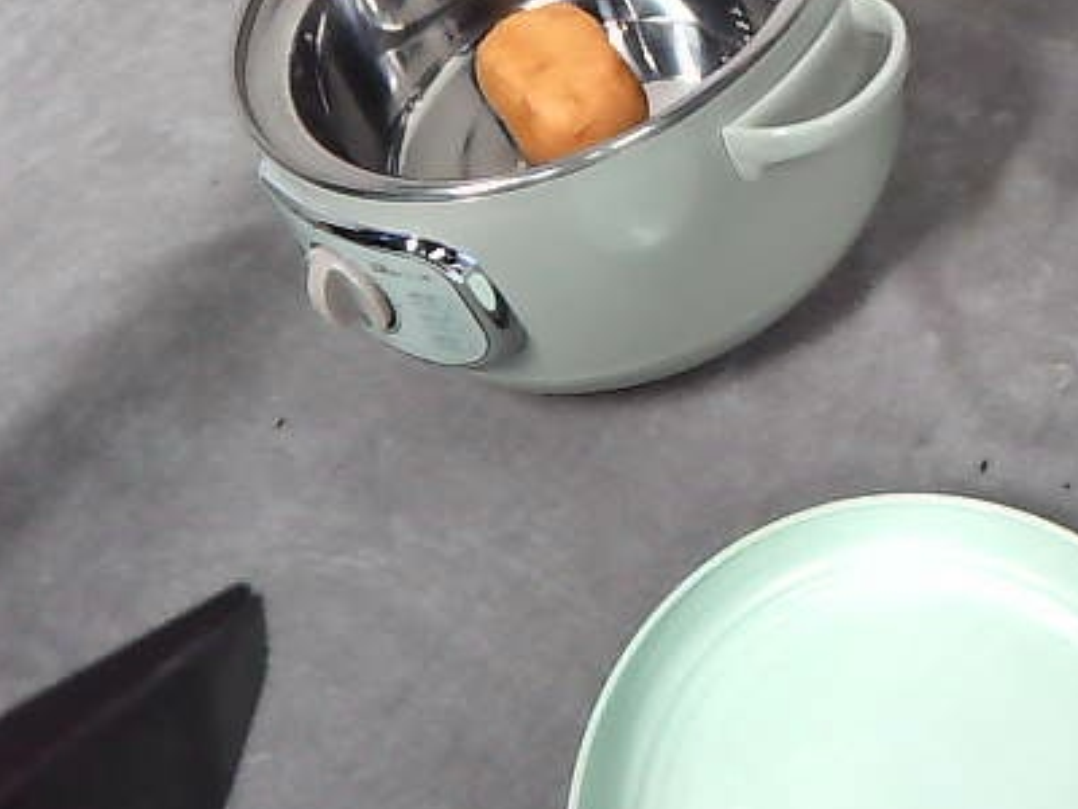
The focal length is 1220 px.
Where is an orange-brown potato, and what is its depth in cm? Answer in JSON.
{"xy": [556, 82], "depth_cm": 46.2}
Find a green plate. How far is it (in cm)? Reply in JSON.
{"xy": [850, 764], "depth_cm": 37.2}
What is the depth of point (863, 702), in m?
0.38
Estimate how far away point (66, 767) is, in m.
0.09
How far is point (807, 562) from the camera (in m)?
0.40
